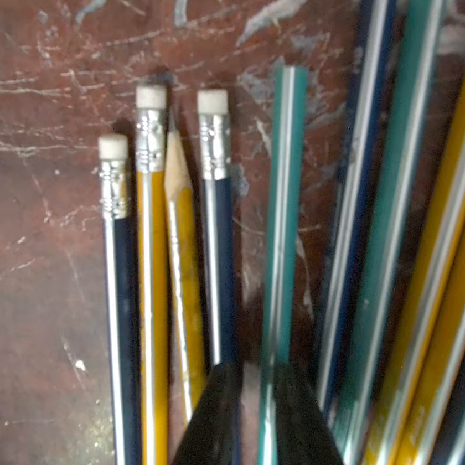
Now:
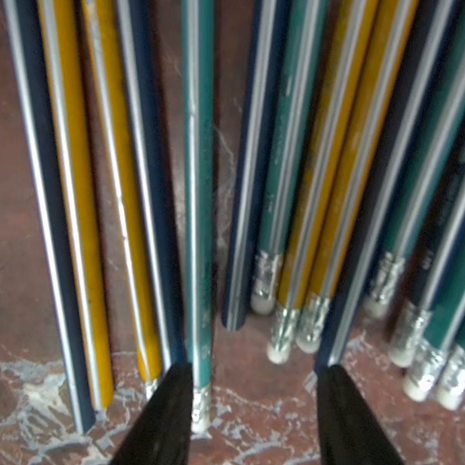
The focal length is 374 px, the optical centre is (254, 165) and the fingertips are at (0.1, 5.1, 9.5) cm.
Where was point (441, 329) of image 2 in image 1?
out of view
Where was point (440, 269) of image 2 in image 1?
out of view
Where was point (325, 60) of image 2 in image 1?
[379, 388]
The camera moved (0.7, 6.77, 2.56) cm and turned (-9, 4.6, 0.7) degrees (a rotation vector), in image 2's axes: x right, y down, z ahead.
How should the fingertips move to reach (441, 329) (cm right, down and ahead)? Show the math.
In image 1: out of view, so can't triangulate
Depth: about 9.9 cm
Right of the camera: about 5.0 cm
Down from the camera: about 4.1 cm
Offset = (right, down, depth) - fingertips = (5.0, 4.1, 9.9) - (0.1, 5.1, 9.5) = (4.9, -1.0, 0.4) cm
If I closed now, would that point be between the fingertips? maybe
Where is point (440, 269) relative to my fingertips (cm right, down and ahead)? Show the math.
In image 1: out of view, so can't triangulate
Depth: about 9.3 cm
Right of the camera: about 4.6 cm
Down from the camera: about 2.4 cm
Offset = (right, down, depth) - fingertips = (4.6, 2.4, 9.3) - (0.1, 5.1, 9.5) = (4.5, -2.7, -0.2) cm
If I closed now, would that point be between the fingertips? no
